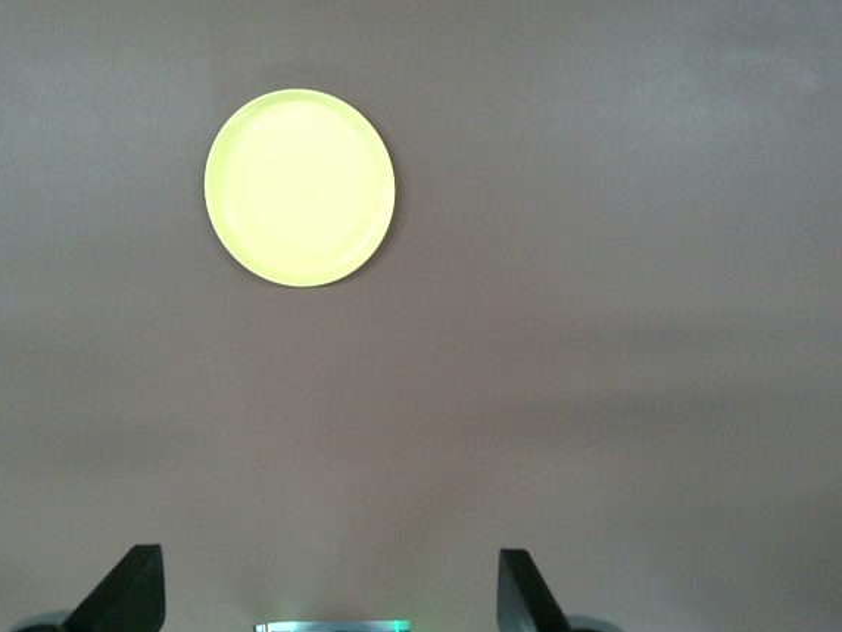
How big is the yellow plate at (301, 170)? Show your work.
Physical size ≈ 18.4 cm
Opposite edges: (299, 90), (299, 285)
Size in the image = 285 - 90 = 195 px
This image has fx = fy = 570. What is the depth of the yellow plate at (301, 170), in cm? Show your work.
Distance = focal length * physical size / size in the image = 570 * 18.4 / 195 = 53.8 cm
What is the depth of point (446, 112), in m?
0.547
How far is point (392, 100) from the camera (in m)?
0.544
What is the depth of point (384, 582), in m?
0.695
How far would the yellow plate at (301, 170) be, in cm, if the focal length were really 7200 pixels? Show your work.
Distance = focal length * physical size / size in the image = 7200 * 18.4 / 195 = 679.4 cm
